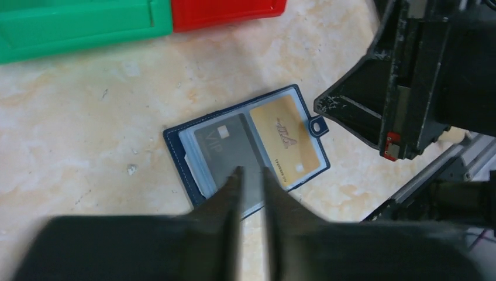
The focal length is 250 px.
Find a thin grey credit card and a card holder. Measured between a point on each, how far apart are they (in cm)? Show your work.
Thin grey credit card: at (224, 139), depth ≈ 23.3 cm
Card holder: at (261, 134), depth ≈ 25.1 cm
Gap in the image plane ≈ 3.4 cm
Depth gap = 25.1 − 23.3 = 1.8 cm
Distance = √(gap in the image plane² + depth gap²) = √(3.4² + 1.8²) = 3.8 cm
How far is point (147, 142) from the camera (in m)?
0.213
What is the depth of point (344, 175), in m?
0.307
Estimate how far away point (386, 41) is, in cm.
14.9
